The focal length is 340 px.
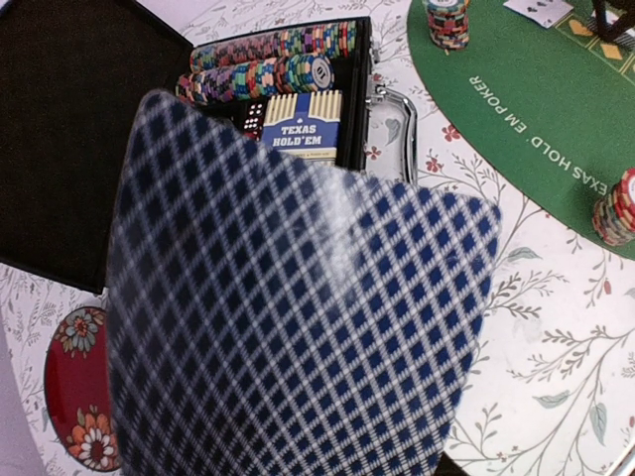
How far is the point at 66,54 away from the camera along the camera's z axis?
0.223 meters

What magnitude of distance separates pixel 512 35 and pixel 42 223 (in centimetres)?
47.6

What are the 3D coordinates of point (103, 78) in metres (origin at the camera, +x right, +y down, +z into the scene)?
(-0.204, -0.150, 0.260)

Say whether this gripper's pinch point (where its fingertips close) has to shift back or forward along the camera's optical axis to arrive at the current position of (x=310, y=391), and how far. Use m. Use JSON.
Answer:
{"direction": "back", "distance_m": 0.045}

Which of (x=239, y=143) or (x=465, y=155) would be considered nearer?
(x=239, y=143)

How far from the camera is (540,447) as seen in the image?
159mm

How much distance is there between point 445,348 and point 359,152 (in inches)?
7.88

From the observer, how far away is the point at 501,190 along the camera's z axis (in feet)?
0.744

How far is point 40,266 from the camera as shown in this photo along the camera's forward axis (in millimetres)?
208

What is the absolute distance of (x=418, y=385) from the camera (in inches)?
1.91

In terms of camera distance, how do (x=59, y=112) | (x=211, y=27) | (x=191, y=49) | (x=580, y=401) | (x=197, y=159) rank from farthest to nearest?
1. (x=211, y=27)
2. (x=191, y=49)
3. (x=59, y=112)
4. (x=580, y=401)
5. (x=197, y=159)

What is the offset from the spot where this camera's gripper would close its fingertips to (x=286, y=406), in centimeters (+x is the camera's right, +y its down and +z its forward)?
(-0.5, -2.4, -4.5)

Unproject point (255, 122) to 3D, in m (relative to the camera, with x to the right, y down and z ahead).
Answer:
(-0.051, -0.097, 0.281)

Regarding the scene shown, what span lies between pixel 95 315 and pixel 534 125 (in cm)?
42.8

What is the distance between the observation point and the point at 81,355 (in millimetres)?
267

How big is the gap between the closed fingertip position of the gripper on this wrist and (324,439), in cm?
4.9

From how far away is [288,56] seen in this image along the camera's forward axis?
0.286 metres

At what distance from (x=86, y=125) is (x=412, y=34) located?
1.088ft

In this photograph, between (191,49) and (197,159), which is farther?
(191,49)

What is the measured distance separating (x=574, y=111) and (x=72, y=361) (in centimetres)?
53.7

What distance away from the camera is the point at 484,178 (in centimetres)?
23.3

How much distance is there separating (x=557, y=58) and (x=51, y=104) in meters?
0.478

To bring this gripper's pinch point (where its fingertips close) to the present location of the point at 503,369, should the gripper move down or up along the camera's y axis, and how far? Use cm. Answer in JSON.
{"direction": "down", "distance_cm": 3.7}

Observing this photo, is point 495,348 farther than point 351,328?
Yes

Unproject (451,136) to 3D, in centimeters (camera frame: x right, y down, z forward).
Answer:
(11.2, -7.9, 25.2)

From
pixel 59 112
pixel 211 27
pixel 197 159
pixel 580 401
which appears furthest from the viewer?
pixel 211 27

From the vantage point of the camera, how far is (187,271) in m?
0.049
